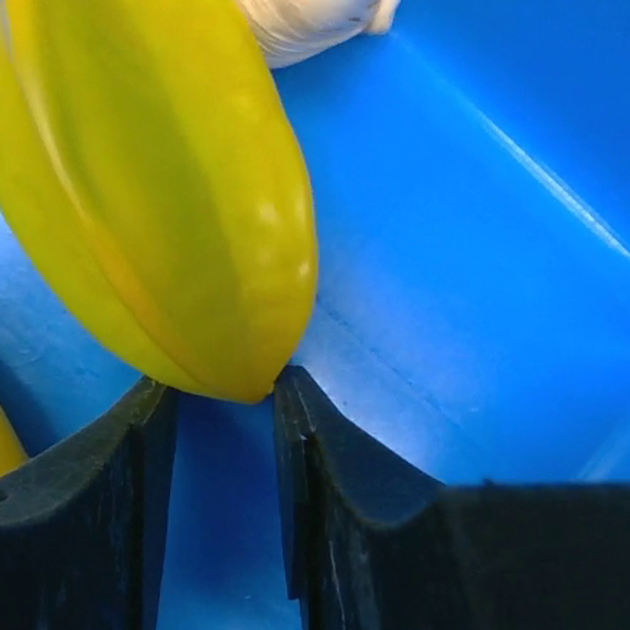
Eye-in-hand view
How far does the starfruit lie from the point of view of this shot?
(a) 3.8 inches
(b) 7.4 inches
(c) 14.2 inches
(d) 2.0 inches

a

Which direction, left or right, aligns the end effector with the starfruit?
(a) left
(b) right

a

